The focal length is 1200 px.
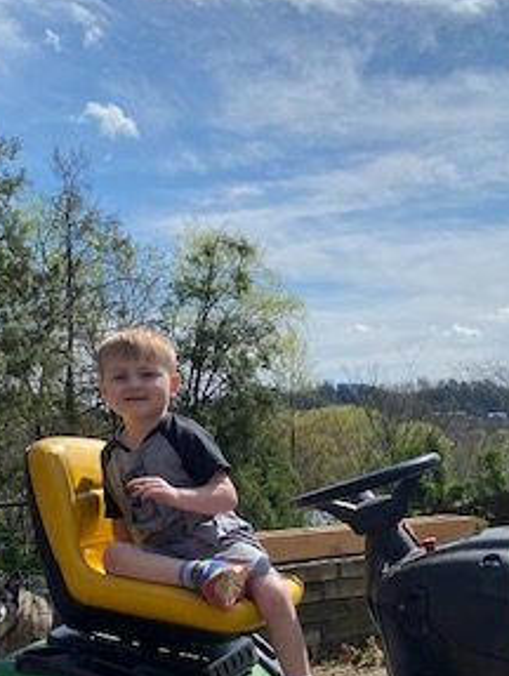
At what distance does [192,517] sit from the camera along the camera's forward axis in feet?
9.61

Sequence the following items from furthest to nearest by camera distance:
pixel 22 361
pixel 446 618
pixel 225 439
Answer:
pixel 225 439, pixel 22 361, pixel 446 618

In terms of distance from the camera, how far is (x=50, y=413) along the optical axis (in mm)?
21548

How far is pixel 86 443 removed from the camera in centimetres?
307

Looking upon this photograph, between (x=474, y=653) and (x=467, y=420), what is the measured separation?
33266 millimetres

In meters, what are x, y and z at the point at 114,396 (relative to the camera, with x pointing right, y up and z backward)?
(-0.35, -0.15, -3.02)

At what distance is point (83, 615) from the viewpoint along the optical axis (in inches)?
110

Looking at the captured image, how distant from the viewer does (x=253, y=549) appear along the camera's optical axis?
292cm

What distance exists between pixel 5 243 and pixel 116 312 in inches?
174

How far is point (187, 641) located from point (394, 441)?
30.5m

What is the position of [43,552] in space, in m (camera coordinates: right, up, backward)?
(-0.49, -0.50, -2.79)

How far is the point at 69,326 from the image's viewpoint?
2550cm

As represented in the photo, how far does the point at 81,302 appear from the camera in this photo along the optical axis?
86.0ft

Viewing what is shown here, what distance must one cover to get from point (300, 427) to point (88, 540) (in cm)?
3008

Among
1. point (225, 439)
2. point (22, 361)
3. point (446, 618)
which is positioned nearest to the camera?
point (446, 618)

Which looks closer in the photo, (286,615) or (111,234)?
(286,615)

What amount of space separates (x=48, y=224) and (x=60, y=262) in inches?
60.6

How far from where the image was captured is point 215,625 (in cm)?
270

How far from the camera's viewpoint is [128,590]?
2.71m

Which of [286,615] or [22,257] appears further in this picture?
[22,257]

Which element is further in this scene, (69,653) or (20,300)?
(20,300)

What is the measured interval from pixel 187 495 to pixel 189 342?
25.9 meters

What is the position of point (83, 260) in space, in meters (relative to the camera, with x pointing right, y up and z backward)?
(-3.79, 1.69, -27.43)
